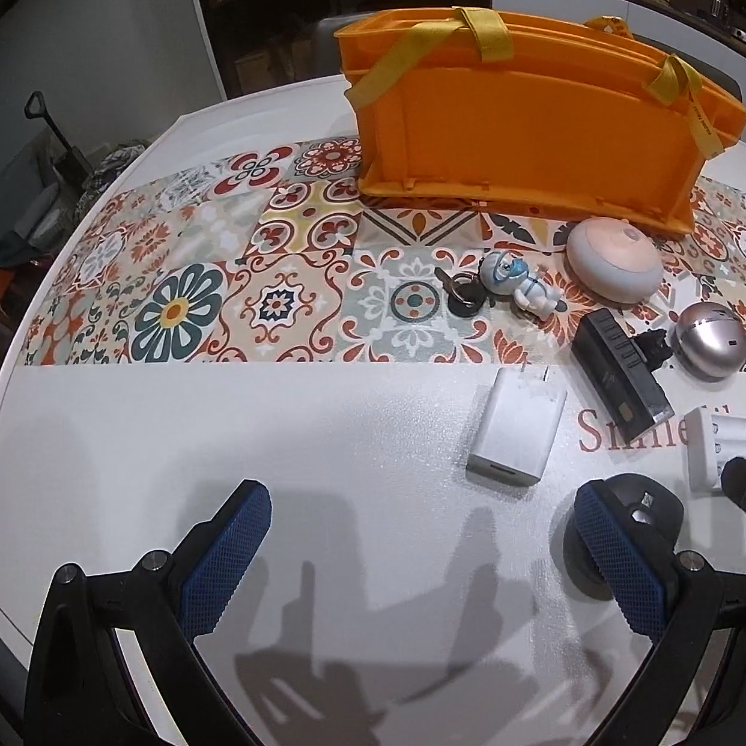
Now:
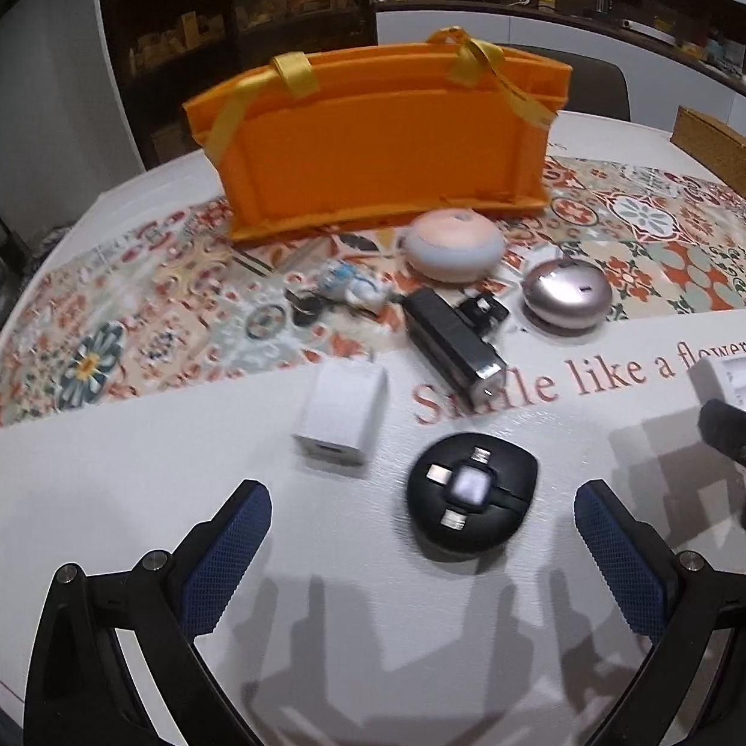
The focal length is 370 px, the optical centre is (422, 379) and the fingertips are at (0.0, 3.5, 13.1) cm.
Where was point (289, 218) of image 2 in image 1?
[436, 184]
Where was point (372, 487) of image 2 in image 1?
[538, 513]
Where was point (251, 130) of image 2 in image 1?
[418, 80]
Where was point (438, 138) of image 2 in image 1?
[615, 142]
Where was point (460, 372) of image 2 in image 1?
[631, 408]
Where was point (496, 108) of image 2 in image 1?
[675, 128]
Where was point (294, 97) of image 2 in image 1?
[481, 58]
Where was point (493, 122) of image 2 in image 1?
[666, 140]
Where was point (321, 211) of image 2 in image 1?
[473, 184]
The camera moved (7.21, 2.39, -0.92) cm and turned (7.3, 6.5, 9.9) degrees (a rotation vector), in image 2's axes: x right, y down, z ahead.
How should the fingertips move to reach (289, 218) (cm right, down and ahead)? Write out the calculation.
Same point in image 1: (436, 184)
Lens distortion: too large to triangulate
Depth ≈ 28.4 cm
Right of the camera ≈ -11.5 cm
Down from the camera ≈ -13.9 cm
From the fingertips = (right, down, depth) - fingertips = (-11.5, -13.9, 28.4) - (0.0, 3.5, 13.1) = (-11.5, -17.4, 15.3) cm
Between the fingers? no
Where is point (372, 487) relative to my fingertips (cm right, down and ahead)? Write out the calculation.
Same point in image 1: (538, 513)
Lens distortion: too large to triangulate
Depth ≈ 17.3 cm
Right of the camera ≈ -2.4 cm
Down from the camera ≈ 5.3 cm
From the fingertips = (right, down, depth) - fingertips = (-2.4, 5.3, 17.3) - (0.0, 3.5, 13.1) = (-2.4, 1.8, 4.2) cm
Between the fingers? no
